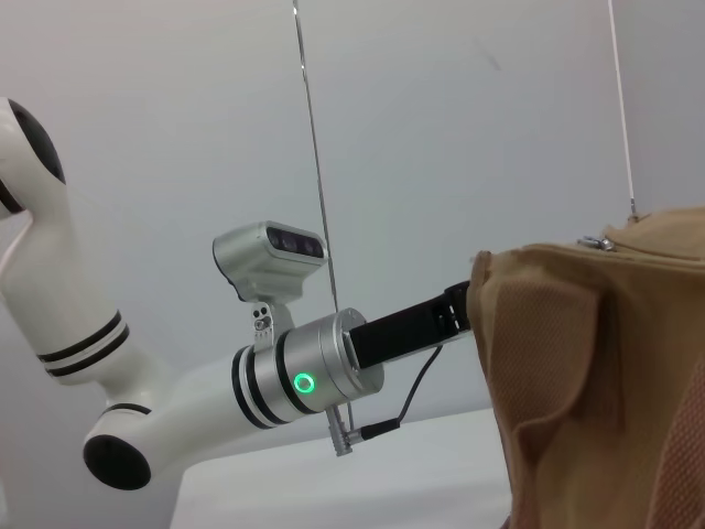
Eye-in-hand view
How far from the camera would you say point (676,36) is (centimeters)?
Roughly 84.7 centimeters
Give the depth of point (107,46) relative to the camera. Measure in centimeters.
Roughly 75.1 centimeters
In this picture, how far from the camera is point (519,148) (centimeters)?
Roughly 87.3 centimeters
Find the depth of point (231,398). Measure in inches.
Roughly 19.4 inches
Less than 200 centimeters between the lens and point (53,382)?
Yep
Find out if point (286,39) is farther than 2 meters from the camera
Nope
